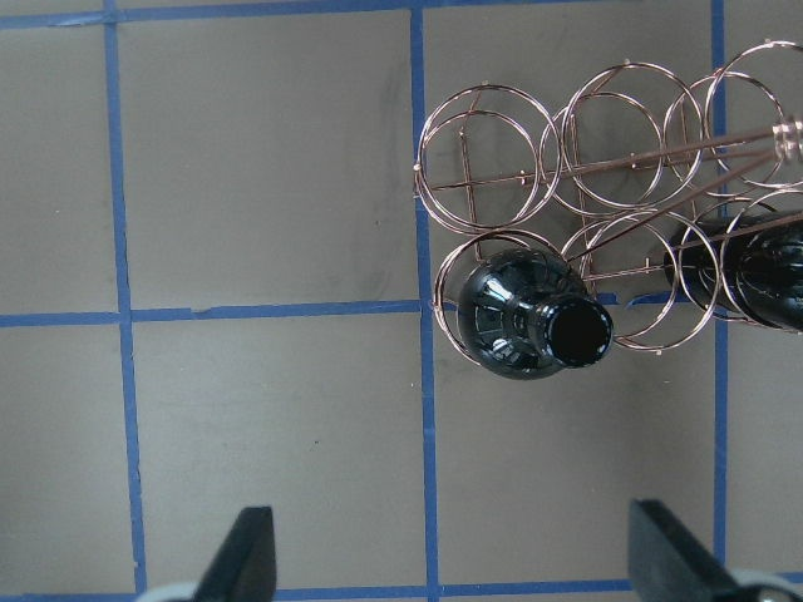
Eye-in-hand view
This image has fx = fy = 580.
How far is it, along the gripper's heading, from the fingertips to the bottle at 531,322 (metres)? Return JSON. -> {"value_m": 0.085}
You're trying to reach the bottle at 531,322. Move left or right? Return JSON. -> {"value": "right"}
